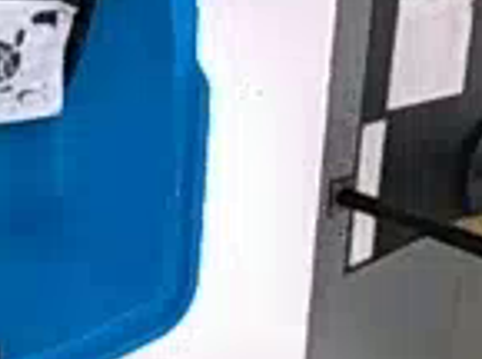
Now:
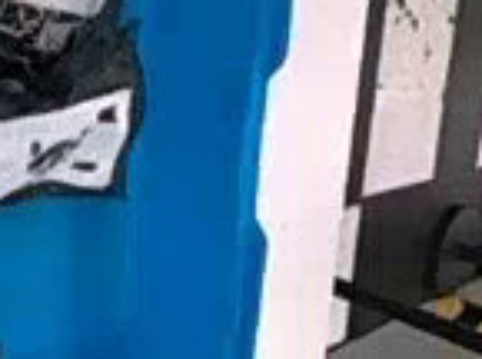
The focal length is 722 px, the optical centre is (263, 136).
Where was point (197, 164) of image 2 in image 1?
[127, 1]
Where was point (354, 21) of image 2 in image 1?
out of view
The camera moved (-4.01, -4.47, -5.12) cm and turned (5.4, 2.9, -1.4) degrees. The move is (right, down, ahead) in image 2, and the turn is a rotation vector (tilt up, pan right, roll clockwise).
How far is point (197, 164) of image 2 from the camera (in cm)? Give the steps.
Match in image 1: (127, 1)
Lens distortion: small
Without the rotation = (127, 1) rotated by (-5.4, -2.9, 1.4) degrees = (93, 66)
Disparity in x = 93 - 197 = -104 px
Pixels from centre = 93 - 263 = -170 px
Depth = (focal length · move right - pixels from centre · move ahead) / disparity = (722 · (-4.01) - (-170) · (-5.12)) / (-104) = (-2895.22 - 870.4) / (-104) = -3765.62 / (-104) = 36.2 cm
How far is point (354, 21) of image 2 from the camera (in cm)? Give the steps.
Match in image 1: out of view, so can't triangulate
Estimated depth ≈ 51.1 cm
